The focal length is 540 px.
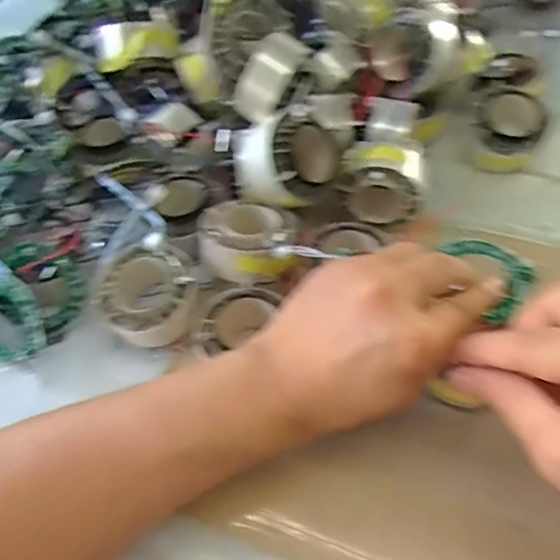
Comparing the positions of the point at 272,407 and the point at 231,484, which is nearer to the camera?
the point at 272,407

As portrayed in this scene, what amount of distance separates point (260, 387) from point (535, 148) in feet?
1.052

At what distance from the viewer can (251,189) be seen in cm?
39.5

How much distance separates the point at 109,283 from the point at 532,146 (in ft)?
1.147

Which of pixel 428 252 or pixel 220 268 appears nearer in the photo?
pixel 428 252

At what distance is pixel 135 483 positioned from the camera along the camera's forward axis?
10.52 inches

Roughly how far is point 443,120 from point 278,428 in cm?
30.6

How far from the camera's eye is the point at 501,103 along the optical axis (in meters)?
0.442

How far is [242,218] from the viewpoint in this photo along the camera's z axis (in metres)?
0.386

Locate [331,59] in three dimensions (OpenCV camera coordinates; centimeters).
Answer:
(4.2, -18.1, 44.6)

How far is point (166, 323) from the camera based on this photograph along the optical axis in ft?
1.163

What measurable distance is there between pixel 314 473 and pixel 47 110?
379 mm

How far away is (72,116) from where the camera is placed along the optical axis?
49.0cm

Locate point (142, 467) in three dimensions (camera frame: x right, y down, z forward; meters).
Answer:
(-0.067, 0.092, 0.267)

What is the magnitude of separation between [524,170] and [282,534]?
0.341 m

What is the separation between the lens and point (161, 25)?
1.514 feet

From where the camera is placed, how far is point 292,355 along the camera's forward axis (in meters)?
0.285

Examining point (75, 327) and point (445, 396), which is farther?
point (75, 327)

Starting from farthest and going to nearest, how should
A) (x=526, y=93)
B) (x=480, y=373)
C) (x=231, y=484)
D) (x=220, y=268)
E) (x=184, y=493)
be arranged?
1. (x=526, y=93)
2. (x=220, y=268)
3. (x=231, y=484)
4. (x=184, y=493)
5. (x=480, y=373)

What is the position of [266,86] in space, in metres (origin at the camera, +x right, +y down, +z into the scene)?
(-0.010, -0.141, 0.396)

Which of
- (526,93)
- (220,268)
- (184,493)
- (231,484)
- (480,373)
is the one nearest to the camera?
(480,373)

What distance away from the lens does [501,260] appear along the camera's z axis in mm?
347

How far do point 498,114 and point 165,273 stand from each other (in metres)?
0.295
